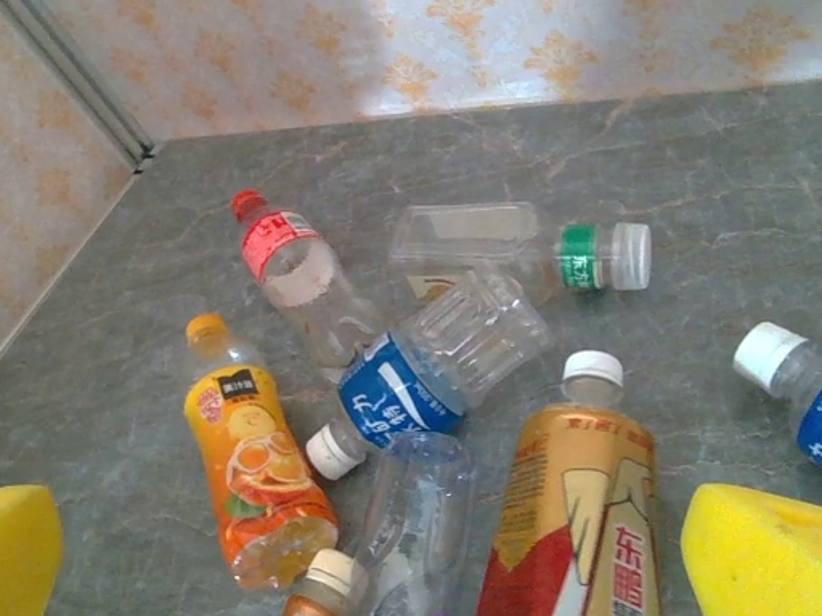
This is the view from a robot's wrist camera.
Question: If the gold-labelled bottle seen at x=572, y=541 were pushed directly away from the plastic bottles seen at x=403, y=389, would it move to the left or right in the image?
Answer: right

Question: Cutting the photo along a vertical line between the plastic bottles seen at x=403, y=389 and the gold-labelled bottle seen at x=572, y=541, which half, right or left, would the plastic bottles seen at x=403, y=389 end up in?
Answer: left

